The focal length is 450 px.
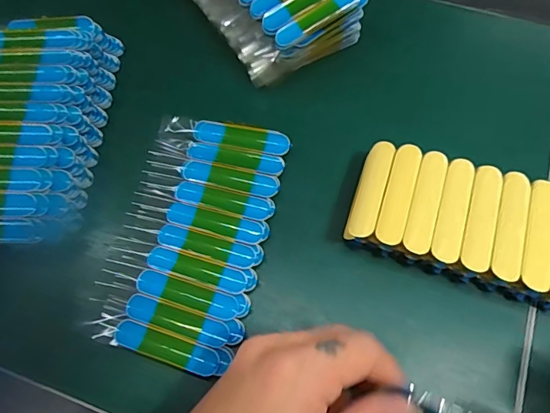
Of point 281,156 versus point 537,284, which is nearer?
point 537,284

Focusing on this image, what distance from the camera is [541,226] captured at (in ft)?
0.829

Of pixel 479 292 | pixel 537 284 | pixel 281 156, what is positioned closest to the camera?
pixel 537 284

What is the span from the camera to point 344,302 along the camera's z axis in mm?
272

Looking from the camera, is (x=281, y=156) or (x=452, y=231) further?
(x=281, y=156)

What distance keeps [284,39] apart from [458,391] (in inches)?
9.27

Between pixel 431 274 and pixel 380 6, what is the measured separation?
0.667 feet

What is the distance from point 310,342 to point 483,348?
0.121 metres

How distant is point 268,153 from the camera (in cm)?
29.2

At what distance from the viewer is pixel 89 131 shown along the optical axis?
302mm

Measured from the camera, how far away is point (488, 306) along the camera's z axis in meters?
0.264

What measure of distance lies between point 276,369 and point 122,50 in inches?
10.60

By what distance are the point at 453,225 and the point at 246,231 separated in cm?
11.8

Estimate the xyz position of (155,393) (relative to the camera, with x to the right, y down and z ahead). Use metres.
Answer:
(-0.067, 0.104, 0.249)

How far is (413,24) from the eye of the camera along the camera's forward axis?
34.2cm

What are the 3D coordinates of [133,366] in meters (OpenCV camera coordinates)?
(-0.080, 0.090, 0.252)

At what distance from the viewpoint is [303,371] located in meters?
0.180

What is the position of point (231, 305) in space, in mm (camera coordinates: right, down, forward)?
(-25, 57, 259)

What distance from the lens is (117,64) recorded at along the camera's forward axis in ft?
1.103

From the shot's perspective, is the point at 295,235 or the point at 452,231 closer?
the point at 452,231

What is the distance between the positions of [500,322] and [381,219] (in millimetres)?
90

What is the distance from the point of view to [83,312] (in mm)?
264

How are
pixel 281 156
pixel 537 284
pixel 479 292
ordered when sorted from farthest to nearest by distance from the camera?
pixel 281 156 > pixel 479 292 > pixel 537 284
